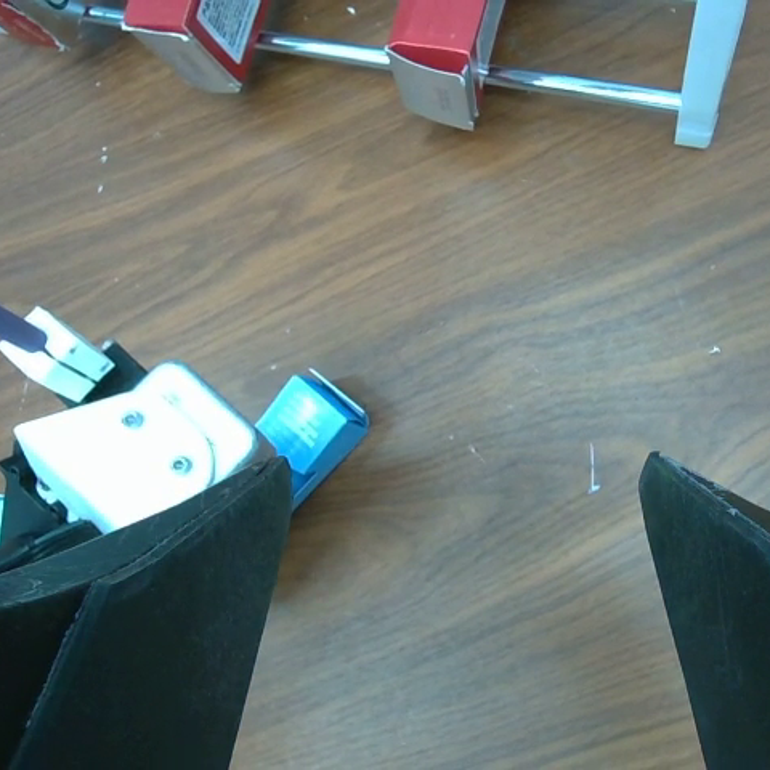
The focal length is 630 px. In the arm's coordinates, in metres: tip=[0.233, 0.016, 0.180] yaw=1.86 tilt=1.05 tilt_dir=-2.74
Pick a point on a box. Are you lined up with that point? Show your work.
Box: at (441, 39)
Going straight down, the gripper lands at: (535, 486)
Error right in the picture ≈ -0.028 m
Error up in the picture ≈ 0.188 m
Picture right, in the arm's axes = (cos(yaw), sin(yaw)) = (cos(1.86), sin(1.86)) = (-0.285, 0.958)
Picture up, in the arm's axes = (-sin(yaw), cos(yaw)) = (-0.958, -0.285)
Move = error right × picture right + error up × picture up = -0.028 × (-0.285, 0.958) + 0.188 × (-0.958, -0.285) = (-0.172, -0.080) m
Target = tip + move = (0.233, 0.016) + (-0.172, -0.080) = (0.061, -0.064) m
Distance to move = √((-0.172)² + (-0.080)²) = 0.190 m
Lined up (within 0.02 m)? 0.190 ≥ 0.02, so no
